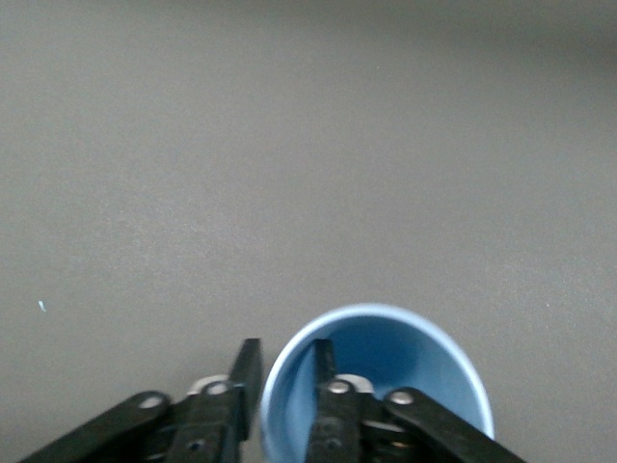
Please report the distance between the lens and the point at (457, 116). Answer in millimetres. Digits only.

289

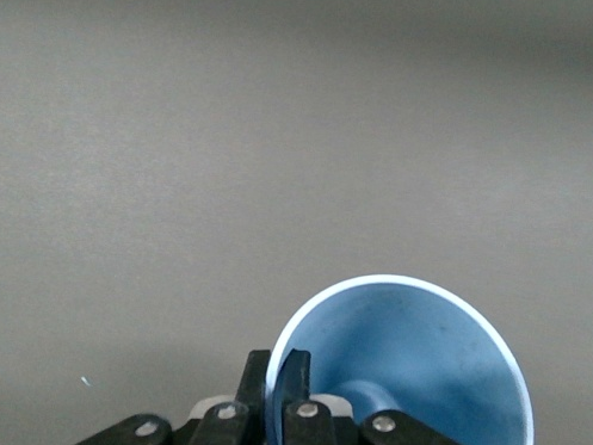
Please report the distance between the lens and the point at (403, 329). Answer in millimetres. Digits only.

184

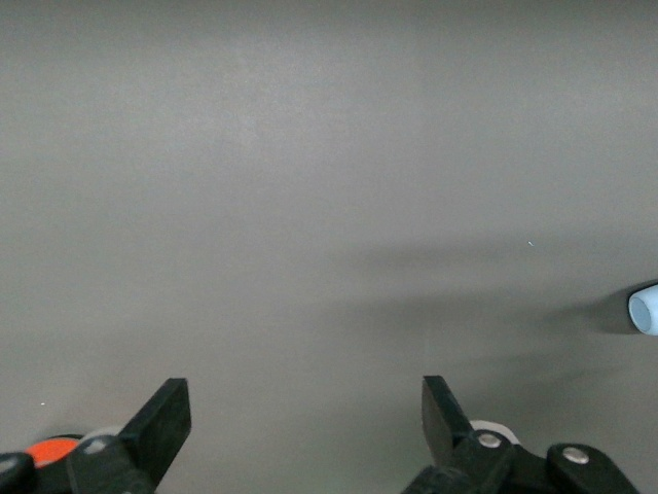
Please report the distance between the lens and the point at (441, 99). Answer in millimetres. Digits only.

479

